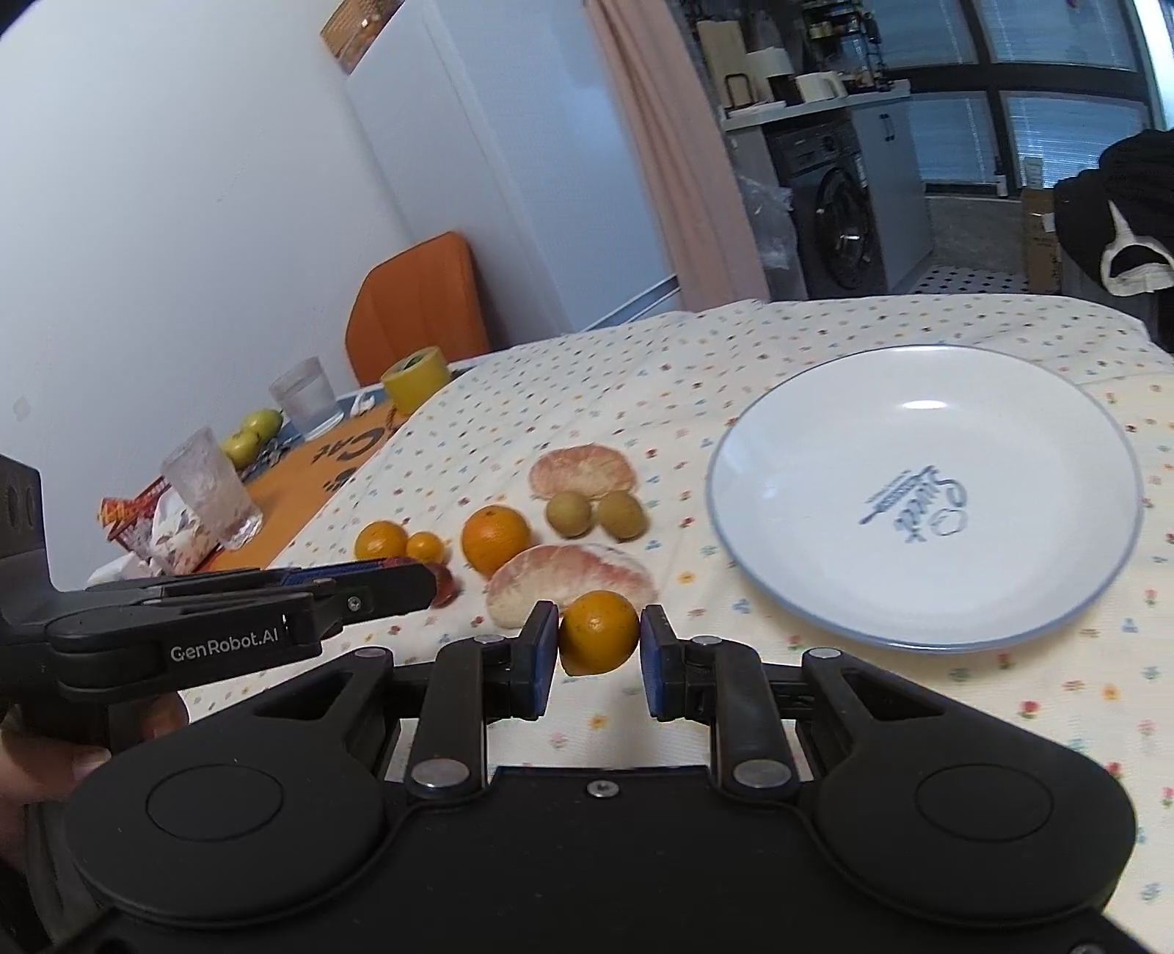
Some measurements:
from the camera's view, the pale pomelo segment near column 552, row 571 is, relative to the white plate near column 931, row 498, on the left.
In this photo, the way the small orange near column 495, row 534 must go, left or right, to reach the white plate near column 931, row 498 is right.
